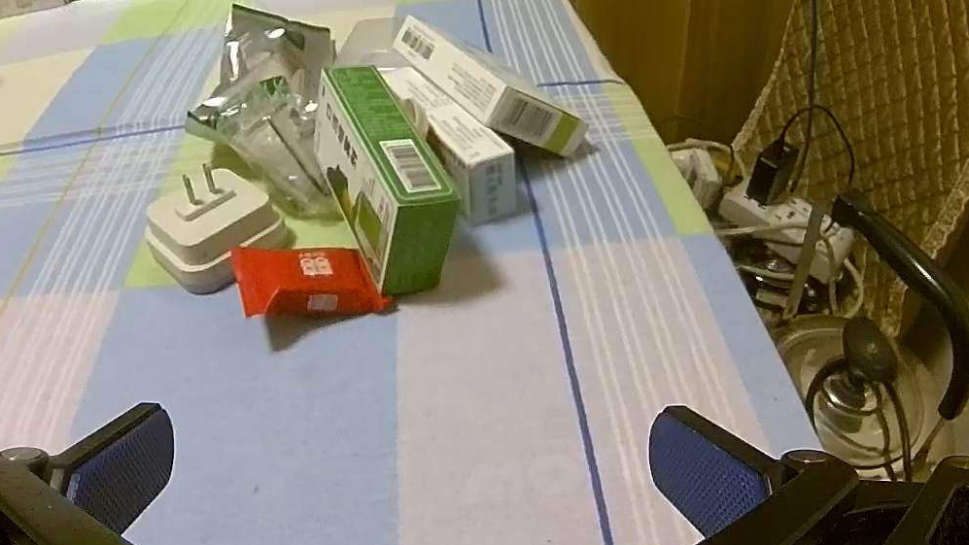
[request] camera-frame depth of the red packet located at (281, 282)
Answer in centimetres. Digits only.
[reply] 31.9
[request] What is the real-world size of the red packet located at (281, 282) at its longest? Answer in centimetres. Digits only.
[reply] 6.2
